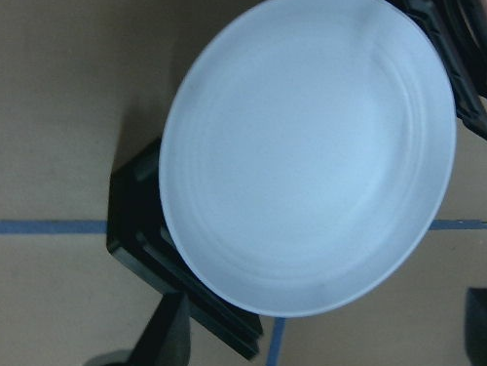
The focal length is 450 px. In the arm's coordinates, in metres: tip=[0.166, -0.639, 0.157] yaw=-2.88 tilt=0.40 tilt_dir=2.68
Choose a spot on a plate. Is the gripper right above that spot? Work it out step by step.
Plate: at (310, 137)
Spot straight below the gripper: (242, 157)
Gap right in the image ≈ 0.048 m
Gap up in the image ≈ 0.004 m
Image right, in the arm's axes = (cos(yaw), sin(yaw)) = (cos(-2.88), sin(-2.88)) = (-0.966, -0.259)
Image up, in the arm's axes = (-sin(yaw), cos(yaw)) = (0.259, -0.966)
Move = gap right * image right + gap up * image up = 0.048 * (-0.966, -0.259) + 0.004 * (0.259, -0.966) = (-0.045, -0.016) m
New position = tip + move = (0.166, -0.639) + (-0.045, -0.016) = (0.121, -0.655) m
Length of the move = sqrt((-0.045)^2 + (-0.016)^2) = 0.048 m
Lined up (within 0.02 m)? 0.048 >= 0.02, so no
